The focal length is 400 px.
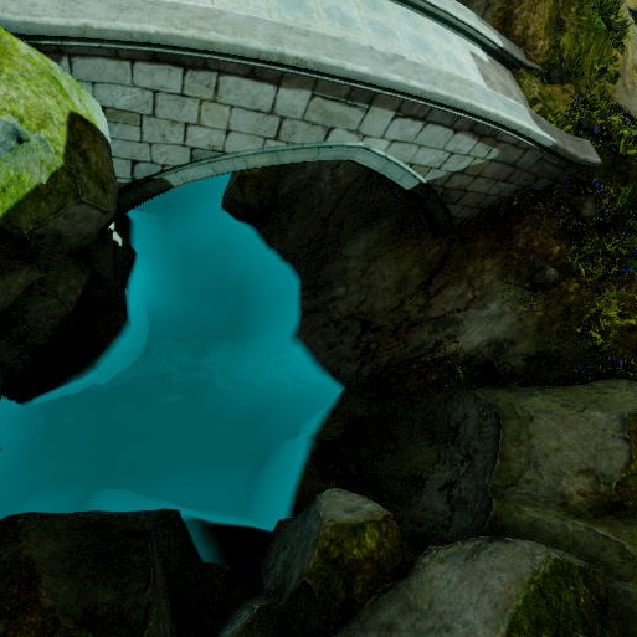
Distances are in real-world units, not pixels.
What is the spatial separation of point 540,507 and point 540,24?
11.6 m

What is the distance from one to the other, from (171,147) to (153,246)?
296 inches

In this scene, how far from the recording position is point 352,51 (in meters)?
6.08

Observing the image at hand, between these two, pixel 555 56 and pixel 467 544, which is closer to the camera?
pixel 467 544

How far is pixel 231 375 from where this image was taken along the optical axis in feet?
45.0

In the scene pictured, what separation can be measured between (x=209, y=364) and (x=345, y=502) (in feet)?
24.8

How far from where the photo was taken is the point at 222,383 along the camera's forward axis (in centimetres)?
1365

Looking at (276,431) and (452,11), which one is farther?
(276,431)

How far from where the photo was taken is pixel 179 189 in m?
16.3

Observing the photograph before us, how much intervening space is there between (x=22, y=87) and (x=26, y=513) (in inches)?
254

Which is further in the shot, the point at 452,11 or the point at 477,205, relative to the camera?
the point at 477,205

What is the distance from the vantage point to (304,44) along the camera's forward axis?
5.74m

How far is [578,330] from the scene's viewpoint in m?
9.25

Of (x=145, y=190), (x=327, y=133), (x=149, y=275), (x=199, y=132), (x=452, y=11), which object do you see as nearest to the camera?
(x=199, y=132)

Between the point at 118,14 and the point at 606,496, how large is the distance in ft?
34.0

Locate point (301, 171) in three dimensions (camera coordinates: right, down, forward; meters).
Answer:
(-0.58, -4.93, 13.28)

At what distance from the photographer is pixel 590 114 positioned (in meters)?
9.98

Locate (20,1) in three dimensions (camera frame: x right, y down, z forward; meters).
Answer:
(-3.58, -3.81, 4.78)

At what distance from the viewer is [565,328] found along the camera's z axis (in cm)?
968

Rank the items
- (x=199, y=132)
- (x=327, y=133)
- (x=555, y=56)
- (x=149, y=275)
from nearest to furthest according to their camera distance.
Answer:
1. (x=199, y=132)
2. (x=327, y=133)
3. (x=555, y=56)
4. (x=149, y=275)

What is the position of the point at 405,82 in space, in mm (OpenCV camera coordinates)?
(1399, -3796, 6302)

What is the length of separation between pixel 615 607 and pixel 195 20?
10.1m

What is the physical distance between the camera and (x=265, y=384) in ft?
44.2
